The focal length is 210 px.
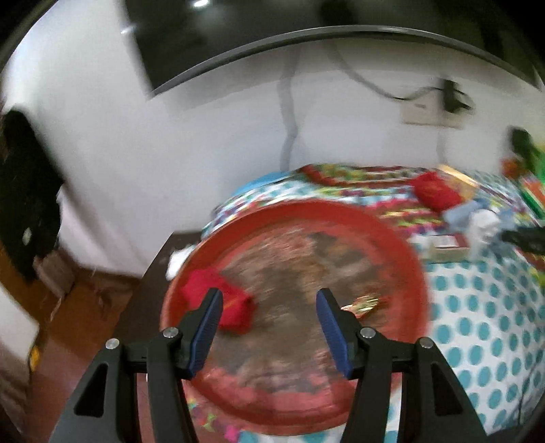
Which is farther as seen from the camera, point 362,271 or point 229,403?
point 362,271

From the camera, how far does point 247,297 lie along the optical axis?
23.4 cm

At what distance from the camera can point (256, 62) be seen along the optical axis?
324 mm

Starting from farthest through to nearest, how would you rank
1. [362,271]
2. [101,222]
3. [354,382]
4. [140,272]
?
[140,272], [101,222], [362,271], [354,382]

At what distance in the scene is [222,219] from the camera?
0.404 meters

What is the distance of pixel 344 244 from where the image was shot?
0.295 meters

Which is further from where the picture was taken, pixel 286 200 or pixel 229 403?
pixel 286 200

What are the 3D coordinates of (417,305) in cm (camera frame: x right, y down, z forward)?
(16.0, 7.5, 17.5)

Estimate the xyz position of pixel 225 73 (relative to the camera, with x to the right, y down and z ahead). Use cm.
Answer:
(-9.5, -35.4, 35.0)

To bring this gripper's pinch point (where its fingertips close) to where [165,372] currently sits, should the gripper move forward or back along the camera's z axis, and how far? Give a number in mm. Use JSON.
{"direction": "back", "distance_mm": 80}

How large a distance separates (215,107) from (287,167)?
229mm

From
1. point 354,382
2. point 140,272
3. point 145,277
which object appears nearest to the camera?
point 354,382

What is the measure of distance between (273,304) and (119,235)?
104.9cm

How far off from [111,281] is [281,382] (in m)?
1.772

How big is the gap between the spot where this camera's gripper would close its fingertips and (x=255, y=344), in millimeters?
125

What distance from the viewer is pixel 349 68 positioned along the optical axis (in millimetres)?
293

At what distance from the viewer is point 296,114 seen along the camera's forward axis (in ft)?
1.292

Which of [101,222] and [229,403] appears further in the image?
[101,222]

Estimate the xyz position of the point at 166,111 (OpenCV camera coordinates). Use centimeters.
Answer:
(-26.9, -32.6, 43.3)

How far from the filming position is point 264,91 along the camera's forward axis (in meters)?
0.370

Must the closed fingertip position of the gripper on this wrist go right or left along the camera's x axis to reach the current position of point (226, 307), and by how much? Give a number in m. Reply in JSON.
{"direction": "left", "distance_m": 0.048}

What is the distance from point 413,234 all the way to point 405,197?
0.093m

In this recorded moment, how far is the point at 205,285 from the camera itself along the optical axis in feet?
0.799

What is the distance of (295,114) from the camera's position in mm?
394

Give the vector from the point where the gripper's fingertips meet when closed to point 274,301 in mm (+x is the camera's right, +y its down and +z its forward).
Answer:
(7, 48, 125)

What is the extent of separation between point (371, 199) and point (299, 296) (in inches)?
8.61

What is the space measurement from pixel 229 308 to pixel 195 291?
5.2 cm
